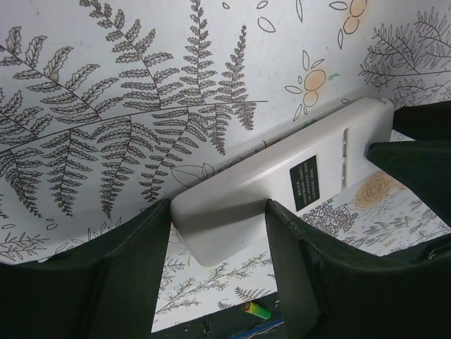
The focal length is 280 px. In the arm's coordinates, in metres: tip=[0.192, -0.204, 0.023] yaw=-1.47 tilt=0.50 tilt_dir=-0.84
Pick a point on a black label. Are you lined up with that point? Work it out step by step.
Black label: pixel (304, 173)
Spot straight below the gripper: (217, 205)
Gap right in the picture ~ 0.047 m
Gap up in the picture ~ 0.014 m
Picture right, in the arm's axes = (cos(yaw), sin(yaw)) = (cos(-1.47), sin(-1.47)) = (0.101, -0.995)
Picture up, in the arm's axes = (-sin(yaw), cos(yaw)) = (0.995, 0.101)
Move = gap right * picture right + gap up * picture up = 0.047 * (0.101, -0.995) + 0.014 * (0.995, 0.101) = (0.019, -0.045) m
Target = tip + move = (0.192, -0.204) + (0.019, -0.045) = (0.211, -0.249) m
Distance to move = sqrt(0.019**2 + (-0.045)**2) = 0.049 m
Lined up (within 0.02 m)? 0.049 >= 0.02, so no
